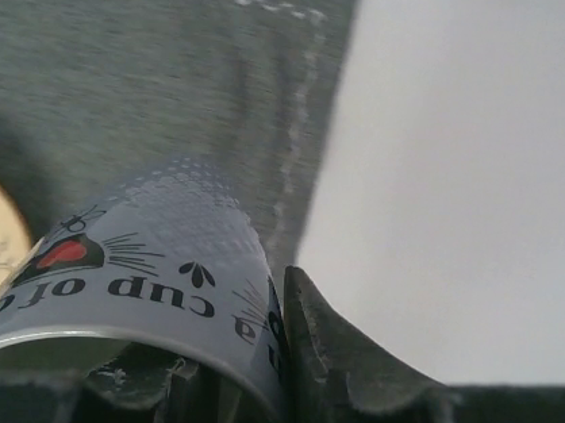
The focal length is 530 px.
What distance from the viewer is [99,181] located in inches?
12.74

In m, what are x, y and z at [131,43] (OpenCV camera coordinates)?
(-0.089, -0.099, 0.308)

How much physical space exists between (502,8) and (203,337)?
29.1 cm

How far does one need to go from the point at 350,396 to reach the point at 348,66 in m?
0.271

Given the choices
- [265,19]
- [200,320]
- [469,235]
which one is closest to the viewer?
[200,320]

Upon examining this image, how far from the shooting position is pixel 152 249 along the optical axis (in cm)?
10.1

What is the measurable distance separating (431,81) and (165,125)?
160 mm

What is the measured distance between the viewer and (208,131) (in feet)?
1.041

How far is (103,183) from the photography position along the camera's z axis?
1.062 ft

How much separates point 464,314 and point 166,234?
0.278m

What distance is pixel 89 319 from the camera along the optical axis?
8.2 cm

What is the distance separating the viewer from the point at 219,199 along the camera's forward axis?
14.0cm

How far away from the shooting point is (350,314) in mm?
341

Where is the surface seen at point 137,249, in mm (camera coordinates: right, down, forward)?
(-28, 7, 100)

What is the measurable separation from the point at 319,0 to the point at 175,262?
24.6cm

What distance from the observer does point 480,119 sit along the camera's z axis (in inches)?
12.48

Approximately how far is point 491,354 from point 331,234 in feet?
0.434

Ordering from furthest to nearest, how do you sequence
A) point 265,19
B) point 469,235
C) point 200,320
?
point 469,235 → point 265,19 → point 200,320

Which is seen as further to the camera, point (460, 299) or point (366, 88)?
point (460, 299)

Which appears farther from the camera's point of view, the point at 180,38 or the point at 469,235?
the point at 469,235

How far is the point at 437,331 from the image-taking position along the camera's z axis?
0.343 m

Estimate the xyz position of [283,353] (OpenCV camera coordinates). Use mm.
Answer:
(0, 28, 105)
